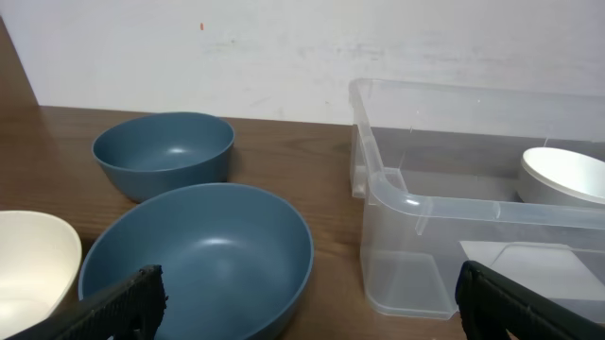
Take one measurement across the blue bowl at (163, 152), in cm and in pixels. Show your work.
True size ≈ 15.6 cm
Edge pixels: (103, 169), (233, 135)
Size in the image = √((233 − 103)² + (169 − 135)²) = 134 px
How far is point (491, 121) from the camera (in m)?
0.42
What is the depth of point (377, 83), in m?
0.40
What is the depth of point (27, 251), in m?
0.26
